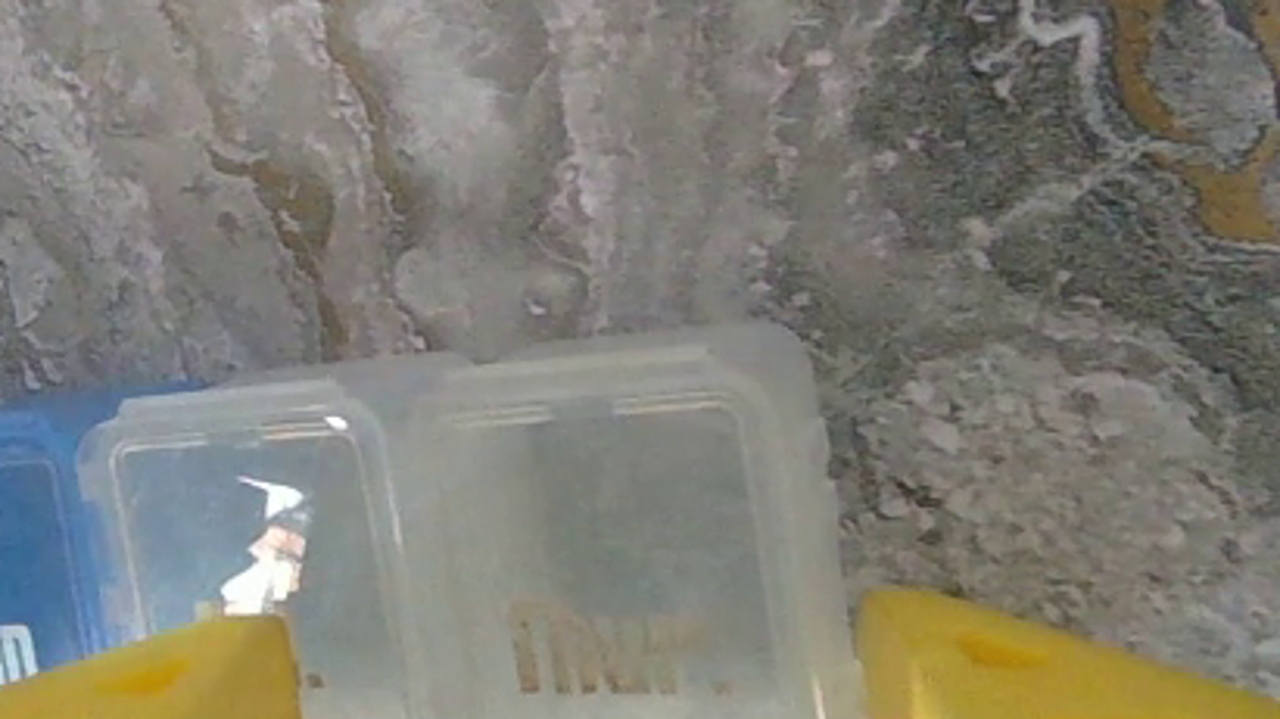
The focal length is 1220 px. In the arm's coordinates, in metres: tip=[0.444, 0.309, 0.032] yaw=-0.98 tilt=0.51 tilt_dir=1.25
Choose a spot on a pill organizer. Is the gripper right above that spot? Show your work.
Pill organizer: pixel (546, 564)
Spot straight below the gripper: (569, 660)
Gap right in the picture ~ -0.001 m
Gap up in the picture ~ 0.009 m
Picture right, in the arm's axes = (cos(yaw), sin(yaw)) = (cos(-0.98), sin(-0.98)) = (0.557, -0.830)
Picture up, in the arm's axes = (-sin(yaw), cos(yaw)) = (0.830, 0.557)
Move = gap right * picture right + gap up * picture up = -0.001 * (0.557, -0.830) + 0.009 * (0.830, 0.557) = (0.007, 0.006) m
Goal = tip + move = (0.444, 0.309) + (0.007, 0.006) = (0.451, 0.315) m
Distance to move = sqrt(0.007**2 + 0.006**2) = 0.009 m
Lined up (within 0.02 m)? 0.009 < 0.02, so yes
